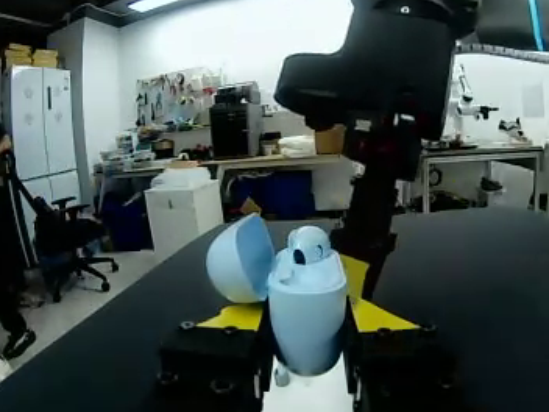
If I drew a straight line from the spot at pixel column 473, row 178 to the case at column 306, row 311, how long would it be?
approximately 3.23 m
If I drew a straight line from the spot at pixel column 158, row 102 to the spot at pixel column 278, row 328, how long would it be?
approximately 3.73 m
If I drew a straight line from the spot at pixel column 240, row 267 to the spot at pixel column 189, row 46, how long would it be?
approximately 3.68 m
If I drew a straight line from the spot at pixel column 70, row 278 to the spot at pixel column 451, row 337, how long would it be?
approximately 2.80 m
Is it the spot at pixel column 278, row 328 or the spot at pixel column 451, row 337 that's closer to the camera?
the spot at pixel column 278, row 328
